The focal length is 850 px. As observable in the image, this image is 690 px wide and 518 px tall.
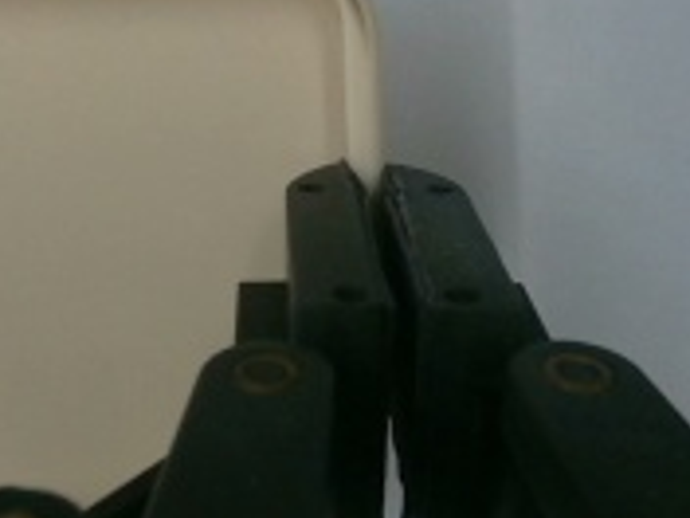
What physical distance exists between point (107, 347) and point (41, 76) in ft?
0.139

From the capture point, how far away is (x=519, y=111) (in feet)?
0.454

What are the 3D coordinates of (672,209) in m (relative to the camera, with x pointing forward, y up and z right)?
(0.134, 0.008, 0.050)

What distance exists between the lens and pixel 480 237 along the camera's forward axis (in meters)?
0.089

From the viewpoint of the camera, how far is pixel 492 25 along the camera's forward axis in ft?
0.455

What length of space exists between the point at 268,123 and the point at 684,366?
0.073 meters

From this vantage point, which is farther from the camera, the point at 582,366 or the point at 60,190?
the point at 60,190

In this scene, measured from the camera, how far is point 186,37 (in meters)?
0.122

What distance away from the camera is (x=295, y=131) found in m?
0.125

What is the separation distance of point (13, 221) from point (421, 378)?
3.02 inches

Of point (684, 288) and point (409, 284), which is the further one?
point (684, 288)

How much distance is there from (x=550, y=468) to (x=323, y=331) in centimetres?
2.3

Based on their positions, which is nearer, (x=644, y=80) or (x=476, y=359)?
(x=476, y=359)

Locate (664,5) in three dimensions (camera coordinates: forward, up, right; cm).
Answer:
(13.3, 4.0, 5.0)

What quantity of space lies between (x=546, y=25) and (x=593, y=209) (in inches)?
1.21

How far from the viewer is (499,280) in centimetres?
8.1

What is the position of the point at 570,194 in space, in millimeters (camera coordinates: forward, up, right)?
(137, 11, 36)

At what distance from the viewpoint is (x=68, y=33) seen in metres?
0.121

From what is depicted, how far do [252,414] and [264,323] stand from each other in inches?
0.89

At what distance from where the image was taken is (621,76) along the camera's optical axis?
0.135m

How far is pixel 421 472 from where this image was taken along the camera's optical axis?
79mm
